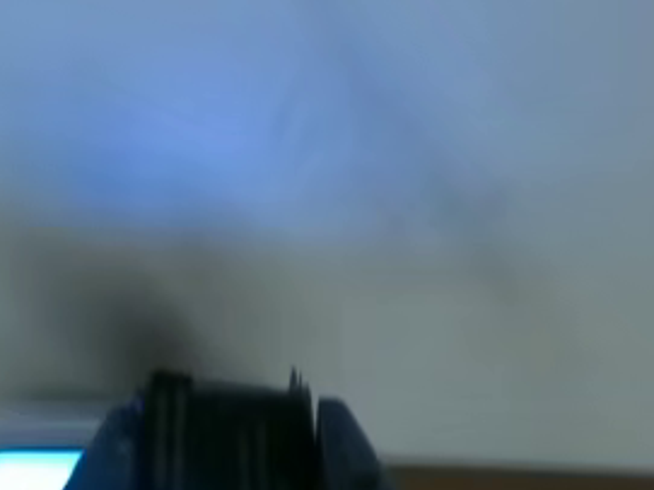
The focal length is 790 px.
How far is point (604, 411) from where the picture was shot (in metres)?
0.340

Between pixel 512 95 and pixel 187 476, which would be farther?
pixel 512 95

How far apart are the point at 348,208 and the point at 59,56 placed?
0.313ft

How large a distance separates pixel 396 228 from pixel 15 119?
116 millimetres

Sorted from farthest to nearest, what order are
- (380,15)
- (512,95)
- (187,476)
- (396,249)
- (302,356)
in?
(302,356), (396,249), (512,95), (380,15), (187,476)

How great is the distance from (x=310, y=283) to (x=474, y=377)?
0.089 metres

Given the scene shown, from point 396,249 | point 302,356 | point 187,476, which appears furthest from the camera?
point 302,356

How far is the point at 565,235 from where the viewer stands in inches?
10.24

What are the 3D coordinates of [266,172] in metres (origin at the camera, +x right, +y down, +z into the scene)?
(-0.017, -0.020, 0.218)

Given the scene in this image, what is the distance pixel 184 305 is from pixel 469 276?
3.68 inches

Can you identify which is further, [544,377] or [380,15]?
[544,377]

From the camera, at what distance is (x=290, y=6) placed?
0.183m

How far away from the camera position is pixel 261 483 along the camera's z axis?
83 millimetres

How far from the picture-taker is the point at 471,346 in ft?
0.965

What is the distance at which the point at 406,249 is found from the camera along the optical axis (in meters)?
0.251

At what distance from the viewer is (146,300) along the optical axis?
0.806 feet

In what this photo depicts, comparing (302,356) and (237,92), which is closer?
(237,92)

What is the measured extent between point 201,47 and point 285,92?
0.085 ft

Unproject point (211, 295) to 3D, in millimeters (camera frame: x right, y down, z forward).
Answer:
(-37, 16, 249)

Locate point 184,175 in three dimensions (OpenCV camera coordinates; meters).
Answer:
(-0.040, -0.019, 0.213)

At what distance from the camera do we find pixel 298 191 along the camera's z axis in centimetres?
22.6

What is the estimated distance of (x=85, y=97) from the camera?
18.9 centimetres

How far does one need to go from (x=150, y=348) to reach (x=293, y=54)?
0.391 ft
